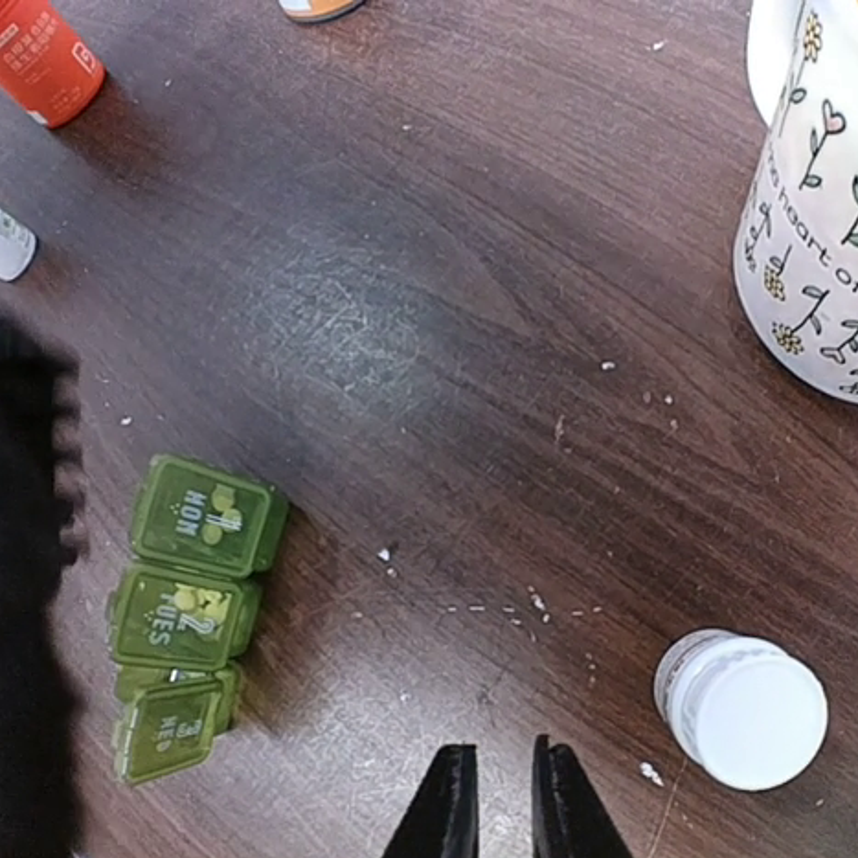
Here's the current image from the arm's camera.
Q1. If the two vertical halves of the frame changed places, would the green pill box seen at [204, 519] be found to the right of the centre line?
A1. yes

Q2. To set a cup down as far from the orange bottle seen at [26, 46] as possible, which side of the image should it go on, left or right?
A2. right

